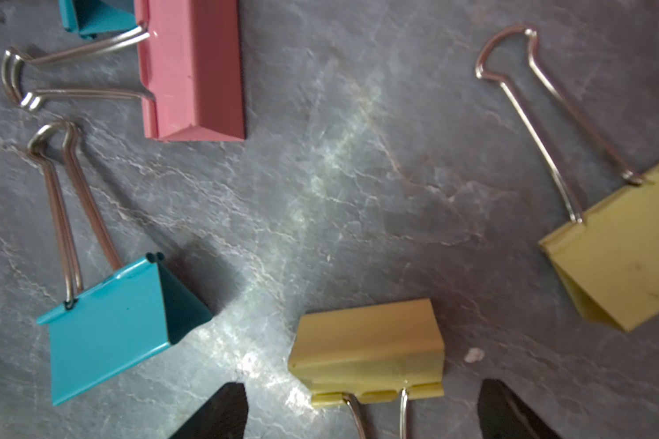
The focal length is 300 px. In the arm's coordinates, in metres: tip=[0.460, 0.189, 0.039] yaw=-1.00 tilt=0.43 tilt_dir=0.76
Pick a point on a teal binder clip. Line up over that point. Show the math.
Teal binder clip: at (115, 323)
Going straight down, the gripper lands at: (362, 387)
Gap right in the image ≈ -0.090 m
Gap up in the image ≈ 0.020 m
Image right, in the arm's axes = (cos(yaw), sin(yaw)) = (cos(-1.00), sin(-1.00)) = (0.540, -0.841)
Image up, in the arm's axes = (-sin(yaw), cos(yaw)) = (0.841, 0.540)
Move = gap right * image right + gap up * image up = -0.090 * (0.540, -0.841) + 0.020 * (0.841, 0.540) = (-0.032, 0.086) m
New position = tip + move = (0.460, 0.189) + (-0.032, 0.086) = (0.428, 0.275) m
Length of the move = sqrt((-0.032)^2 + 0.086^2) = 0.092 m
Lined up already (within 0.02 m)? 0.092 >= 0.02, so no
